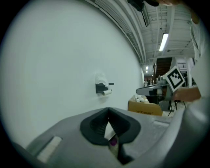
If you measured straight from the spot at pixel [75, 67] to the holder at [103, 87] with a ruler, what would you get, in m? I'd say 0.310m.
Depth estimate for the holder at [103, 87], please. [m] Close to 0.500m.
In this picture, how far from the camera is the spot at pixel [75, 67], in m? About 0.312m from the camera.
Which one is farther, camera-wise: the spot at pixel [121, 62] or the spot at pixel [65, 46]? The spot at pixel [121, 62] sits farther back.
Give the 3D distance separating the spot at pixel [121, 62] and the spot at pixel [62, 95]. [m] About 0.926m, straight-line.
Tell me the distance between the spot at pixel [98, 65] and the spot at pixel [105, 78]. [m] Around 0.165m.
